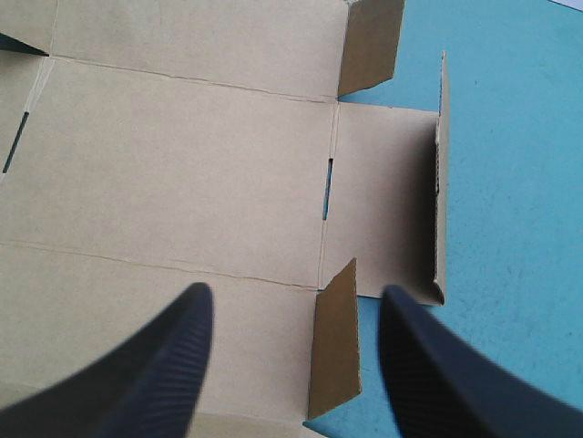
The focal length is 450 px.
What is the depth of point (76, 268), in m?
0.362
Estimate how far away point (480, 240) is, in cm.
40.1
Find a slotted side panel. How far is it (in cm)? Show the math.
Location: (379, 200)
Edge pixels: (378, 296), (395, 108)
Span in the image = √((395 - 378)² + (296 - 108)²) = 189 px
Actual span ≈ 18.1 cm
Depth = focal length × actual span / span in the image = 450 × 18.1 / 189 = 43.1 cm
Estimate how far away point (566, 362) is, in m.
0.373
